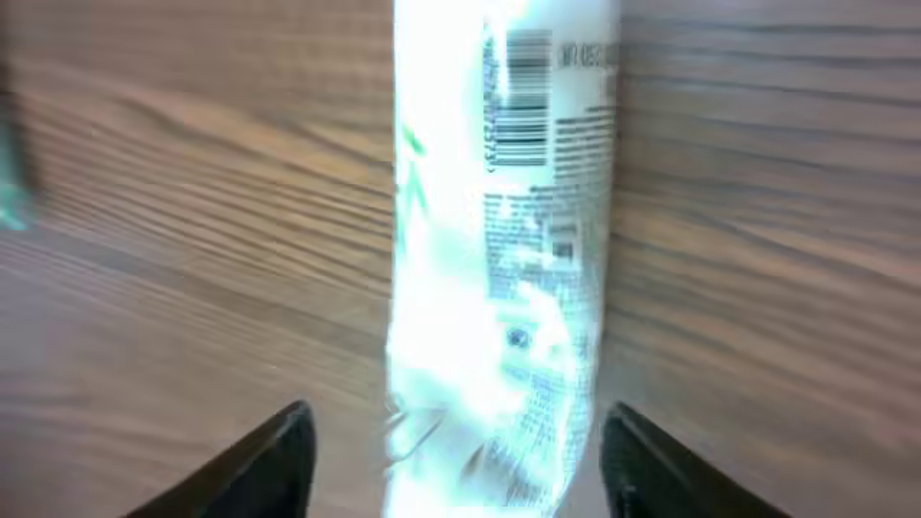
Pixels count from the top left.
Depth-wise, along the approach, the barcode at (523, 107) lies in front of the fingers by 2 centimeters.
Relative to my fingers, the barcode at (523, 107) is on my right.
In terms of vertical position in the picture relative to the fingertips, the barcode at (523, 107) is further up.
